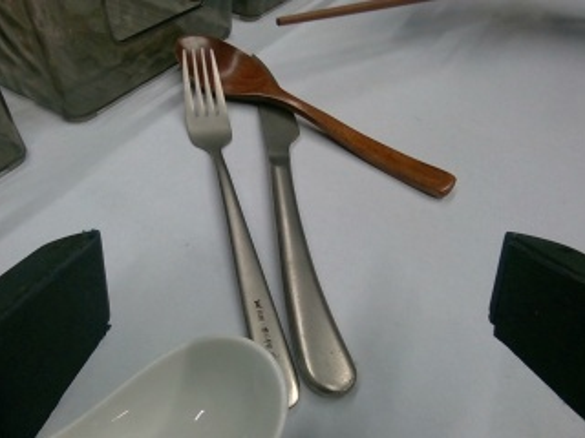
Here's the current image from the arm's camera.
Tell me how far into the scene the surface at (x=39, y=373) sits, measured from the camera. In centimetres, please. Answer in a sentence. The camera sees the surface at (x=39, y=373) at a depth of 6.0 cm.
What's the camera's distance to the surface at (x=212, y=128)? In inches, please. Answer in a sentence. In camera coordinates, the surface at (x=212, y=128) has a depth of 8.5 in.
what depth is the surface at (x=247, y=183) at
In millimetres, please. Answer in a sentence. The camera is separated from the surface at (x=247, y=183) by 194 mm.
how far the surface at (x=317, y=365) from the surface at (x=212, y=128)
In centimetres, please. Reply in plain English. Straight-line distance, the surface at (x=317, y=365) to the surface at (x=212, y=128): 13.8 cm.
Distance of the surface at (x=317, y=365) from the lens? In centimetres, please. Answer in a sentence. The surface at (x=317, y=365) is at a depth of 13.5 cm.
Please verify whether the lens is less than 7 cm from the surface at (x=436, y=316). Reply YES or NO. NO
